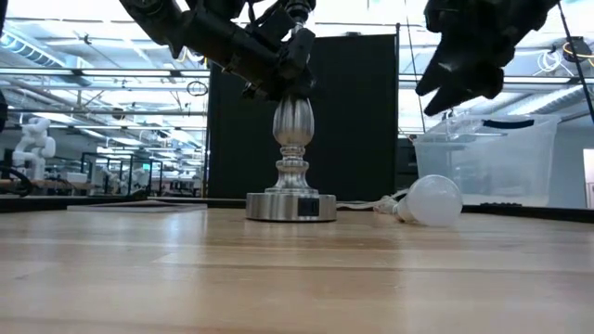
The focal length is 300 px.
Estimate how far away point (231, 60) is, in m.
0.380
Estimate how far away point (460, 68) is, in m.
0.303
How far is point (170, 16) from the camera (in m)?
0.374
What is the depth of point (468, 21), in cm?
28.8
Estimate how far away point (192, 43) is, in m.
0.371
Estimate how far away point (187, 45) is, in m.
0.379
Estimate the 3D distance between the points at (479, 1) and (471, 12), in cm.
3.2
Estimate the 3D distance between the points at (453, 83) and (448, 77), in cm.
7.2
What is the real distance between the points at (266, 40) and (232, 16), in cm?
6.3
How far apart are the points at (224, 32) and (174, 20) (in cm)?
7.2
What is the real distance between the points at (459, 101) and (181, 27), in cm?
34.6
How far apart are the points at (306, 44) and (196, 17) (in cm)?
13.4
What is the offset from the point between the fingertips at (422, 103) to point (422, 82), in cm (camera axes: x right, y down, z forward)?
-1.2, -1.7, -3.0
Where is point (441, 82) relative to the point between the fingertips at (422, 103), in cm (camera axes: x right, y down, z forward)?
0.3, -1.4, -3.9
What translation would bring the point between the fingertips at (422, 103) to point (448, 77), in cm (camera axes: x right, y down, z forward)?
0.9, -1.8, -4.3
